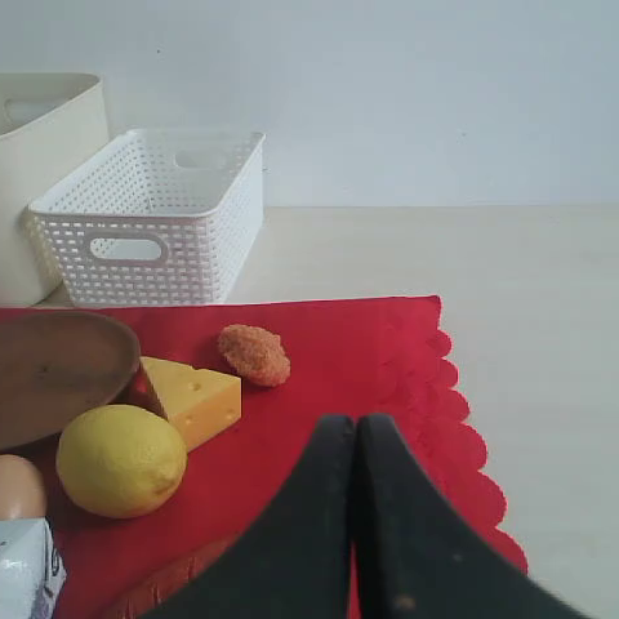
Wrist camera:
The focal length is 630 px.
> how do i move the hand so it points straight at the egg, left/right and up/down
(Unit: centimeters) Leave out the unit. Use signs: + is right and down.
[-16.9, +12.9]
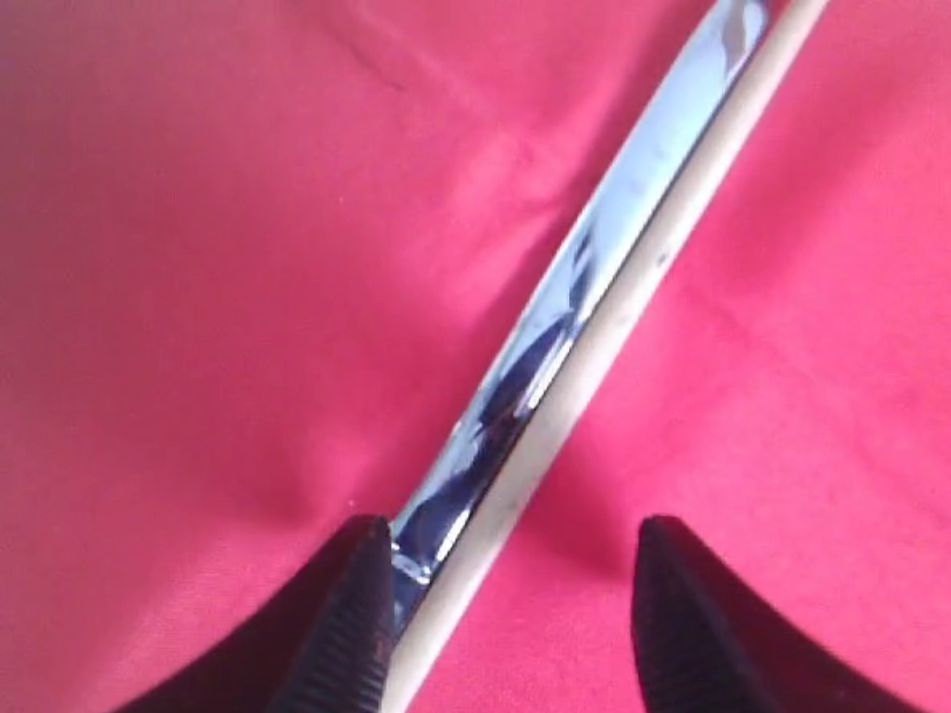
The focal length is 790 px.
> how do i move the hand so it points straight at the red cloth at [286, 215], left/right and up/down
(Unit: centimeters) Leave out the unit. Use signs: + is right and down.
[-4.0, -4.8]
